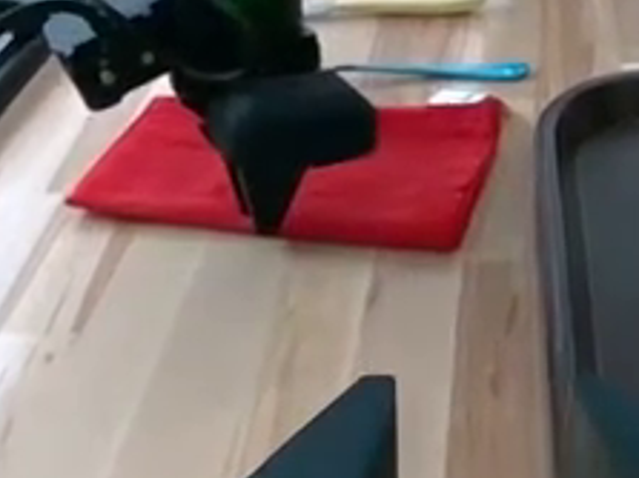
Query: Which is the closer of the two, point (316, 350) or point (70, 90)?
a: point (316, 350)
b: point (70, 90)
Result: a
Query: Which is the closer of the two, point (176, 27) or point (64, 110)?
a: point (64, 110)
b: point (176, 27)
Result: b
Query: Is it point (368, 350) or point (488, 201) that's farther from the camera?
a: point (368, 350)
b: point (488, 201)
Result: b
Query: How far back from the lens is point (230, 58)?
a: 1.215 m
b: 0.719 m
c: 0.425 m
Result: c
Query: Next, the distance between point (488, 201) and point (230, 58).
a: 0.101 m
b: 0.153 m
c: 0.230 m
Result: b
Query: Taking depth into account, what's the distance between point (176, 27) and point (64, 110)?
a: 0.499 m
b: 0.246 m
c: 0.060 m
d: 0.122 m
Result: b
